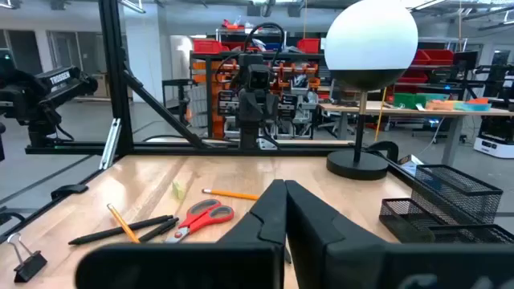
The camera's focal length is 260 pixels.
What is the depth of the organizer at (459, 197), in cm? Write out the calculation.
Physical span ≈ 7.7 cm
Opposite edges: (443, 219), (464, 173)
Apparent span = √((464 − 443)² + (219 − 173)²) = 51 px
Distance from the camera = focal length × physical span ÷ apparent span = 260 × 7.7 ÷ 51 = 39.3 cm
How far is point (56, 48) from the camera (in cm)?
443.9
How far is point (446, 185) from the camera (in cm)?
40.1
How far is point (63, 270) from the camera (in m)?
0.324
